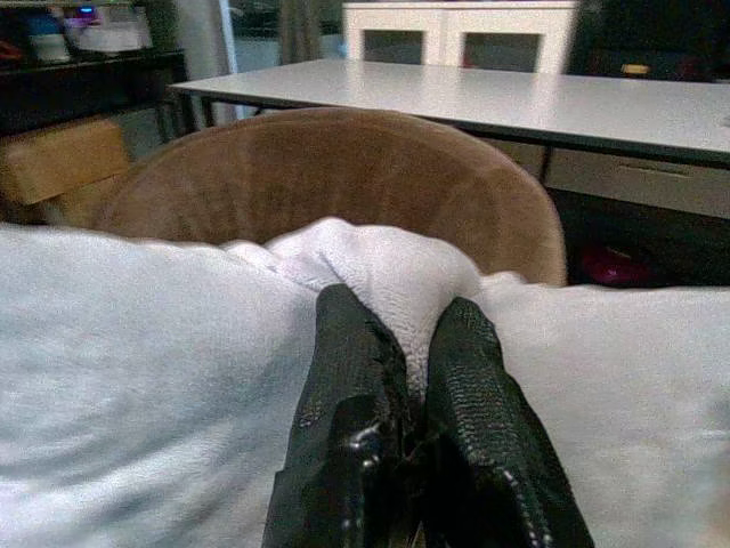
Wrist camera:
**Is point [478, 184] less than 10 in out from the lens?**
no

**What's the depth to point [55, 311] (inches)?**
3.5 in

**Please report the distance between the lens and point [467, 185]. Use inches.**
26.0 in

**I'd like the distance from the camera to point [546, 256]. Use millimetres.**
545 mm

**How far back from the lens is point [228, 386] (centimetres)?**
9.3 cm

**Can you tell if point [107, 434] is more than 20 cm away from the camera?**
no

